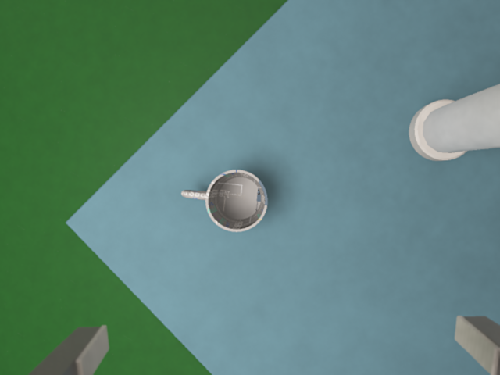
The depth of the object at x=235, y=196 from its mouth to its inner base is 0.072 m.
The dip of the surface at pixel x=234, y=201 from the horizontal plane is 0°.
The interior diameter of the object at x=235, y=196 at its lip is 0.076 m.
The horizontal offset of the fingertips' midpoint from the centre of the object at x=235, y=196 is 0.043 m.
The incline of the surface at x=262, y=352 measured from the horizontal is 0°.
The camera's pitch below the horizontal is 88°.
